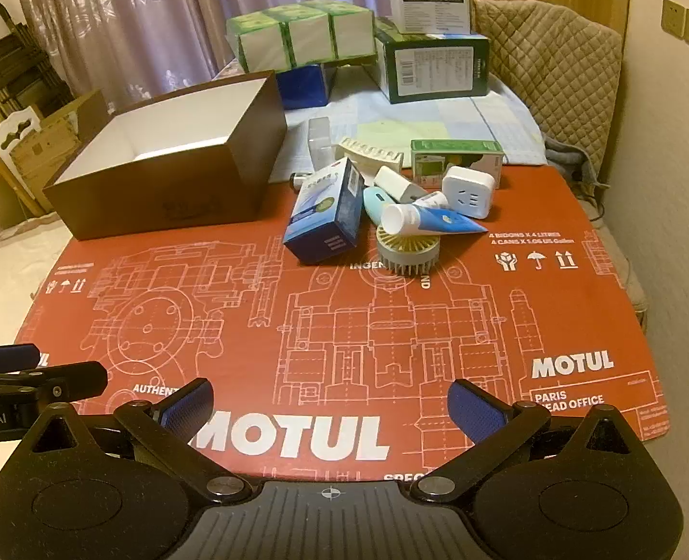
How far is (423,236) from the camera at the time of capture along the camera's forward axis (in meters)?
0.337

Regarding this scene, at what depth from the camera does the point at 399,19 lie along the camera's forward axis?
52.4cm

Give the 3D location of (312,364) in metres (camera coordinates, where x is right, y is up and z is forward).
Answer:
(-0.027, -0.073, 0.307)

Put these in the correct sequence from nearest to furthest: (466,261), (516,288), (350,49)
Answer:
(516,288)
(466,261)
(350,49)

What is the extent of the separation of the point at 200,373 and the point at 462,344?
0.790ft

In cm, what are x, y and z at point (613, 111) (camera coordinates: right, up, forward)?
(72.9, 46.4, 69.1)

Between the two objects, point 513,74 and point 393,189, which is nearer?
point 393,189

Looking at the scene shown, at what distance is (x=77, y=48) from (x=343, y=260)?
2.043m

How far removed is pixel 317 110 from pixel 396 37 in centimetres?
20.7

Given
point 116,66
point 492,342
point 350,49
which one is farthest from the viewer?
point 116,66

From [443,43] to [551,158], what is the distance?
1.480 ft

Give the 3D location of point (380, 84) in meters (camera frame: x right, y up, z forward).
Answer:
(0.074, 0.392, 0.646)

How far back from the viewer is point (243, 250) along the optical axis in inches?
16.19

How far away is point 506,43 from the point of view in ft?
2.078

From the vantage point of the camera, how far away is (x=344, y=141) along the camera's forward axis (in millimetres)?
442

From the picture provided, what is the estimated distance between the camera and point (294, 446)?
10.25 inches

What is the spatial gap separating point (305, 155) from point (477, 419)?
1.616ft

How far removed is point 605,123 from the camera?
0.714m

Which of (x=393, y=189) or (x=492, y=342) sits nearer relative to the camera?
(x=492, y=342)

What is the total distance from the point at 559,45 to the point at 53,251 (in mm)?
1635

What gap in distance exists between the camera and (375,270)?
0.368 meters

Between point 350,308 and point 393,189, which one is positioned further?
point 393,189

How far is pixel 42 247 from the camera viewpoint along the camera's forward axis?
98.3cm
